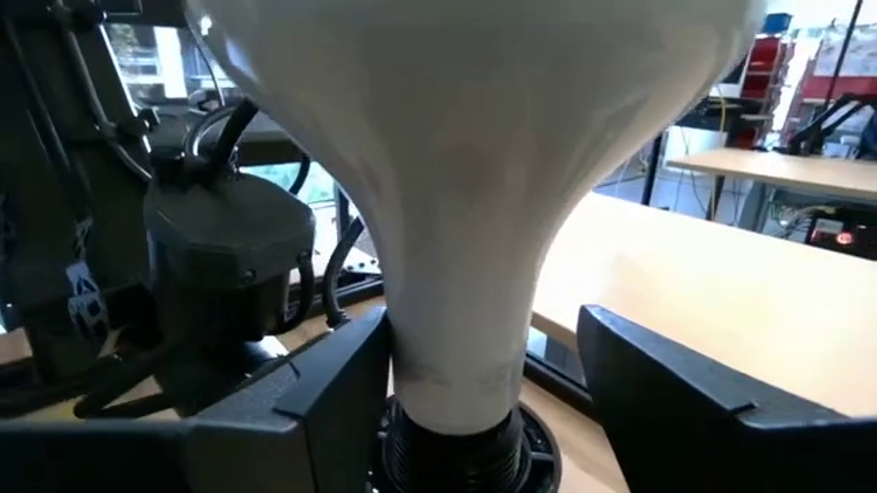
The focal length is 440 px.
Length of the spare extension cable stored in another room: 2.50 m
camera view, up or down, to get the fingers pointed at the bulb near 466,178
up
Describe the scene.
A large white light bulb stands base-down in a black socket, with black gripper fingers on either side of its neck. Black equipment with cables is on the left, and light wooden tables are on the right. Windows and more lab or workshop equipment are visible in the background.
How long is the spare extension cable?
The spare extension cable is 2.50 m long.
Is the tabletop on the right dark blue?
No, it is a light wood color.
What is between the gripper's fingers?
A white light bulb
